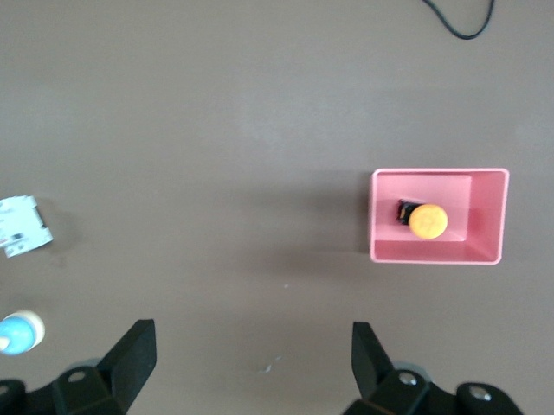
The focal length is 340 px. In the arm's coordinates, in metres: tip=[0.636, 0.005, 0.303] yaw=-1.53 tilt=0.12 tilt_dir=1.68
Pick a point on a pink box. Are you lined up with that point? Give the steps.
Pink box: at (472, 194)
Where the gripper would land: (295, 224)
Gap right in the image ≈ 0.230 m
Gap up in the image ≈ 0.041 m
Image right, in the arm's axes = (cos(yaw), sin(yaw)) = (cos(-1.53), sin(-1.53)) = (0.041, -0.999)
Image up, in the arm's axes = (-sin(yaw), cos(yaw)) = (0.999, 0.041)
Move = gap right × image right + gap up × image up = 0.230 × (0.041, -0.999) + 0.041 × (0.999, 0.041) = (0.050, -0.228) m
Target = tip + move = (0.636, 0.005) + (0.050, -0.228) = (0.686, -0.223) m
Distance to move = √(0.050² + (-0.228)²) = 0.233 m
Lined up (within 0.02 m)? 0.233 ≥ 0.02, so no
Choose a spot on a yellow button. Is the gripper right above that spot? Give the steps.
Yellow button: at (428, 220)
Where the gripper would land: (295, 224)
Gap right in the image ≈ 0.148 m
Gap up in the image ≈ 0.021 m
Image right, in the arm's axes = (cos(yaw), sin(yaw)) = (cos(-1.53), sin(-1.53)) = (0.041, -0.999)
Image up, in the arm's axes = (-sin(yaw), cos(yaw)) = (0.999, 0.041)
Move = gap right × image right + gap up × image up = 0.148 × (0.041, -0.999) + 0.021 × (0.999, 0.041) = (0.027, -0.147) m
Target = tip + move = (0.636, 0.005) + (0.027, -0.147) = (0.663, -0.142) m
Distance to move = √(0.027² + (-0.147)²) = 0.149 m
Lined up (within 0.02 m)? 0.149 ≥ 0.02, so no
